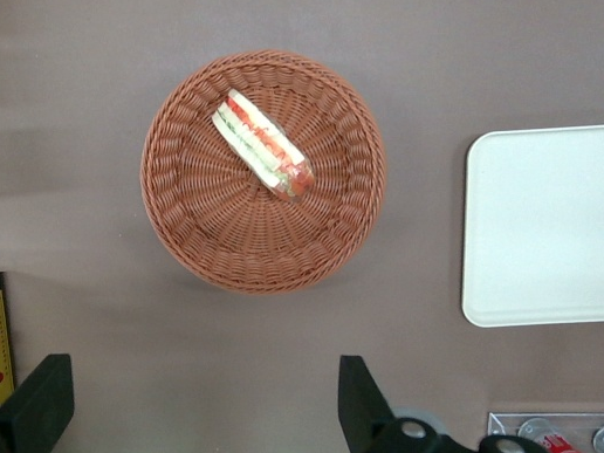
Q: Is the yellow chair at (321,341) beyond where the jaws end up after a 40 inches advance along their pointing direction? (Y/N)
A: no yellow chair in view
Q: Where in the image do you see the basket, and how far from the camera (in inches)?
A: (194,228), 23.5 inches
